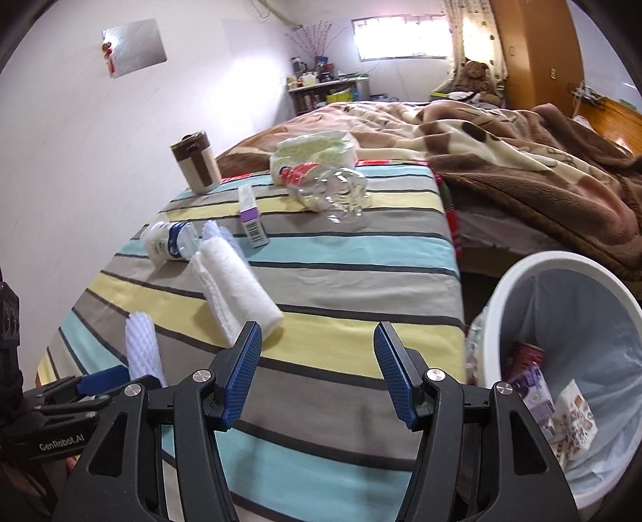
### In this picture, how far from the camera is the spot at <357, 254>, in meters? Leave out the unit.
0.232

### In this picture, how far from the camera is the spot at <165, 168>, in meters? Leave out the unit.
1.159

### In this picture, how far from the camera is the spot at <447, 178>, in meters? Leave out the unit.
0.386

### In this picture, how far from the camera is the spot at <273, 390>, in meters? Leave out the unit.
0.149

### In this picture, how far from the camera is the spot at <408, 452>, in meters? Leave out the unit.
0.101

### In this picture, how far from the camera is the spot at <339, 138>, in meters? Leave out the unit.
0.361

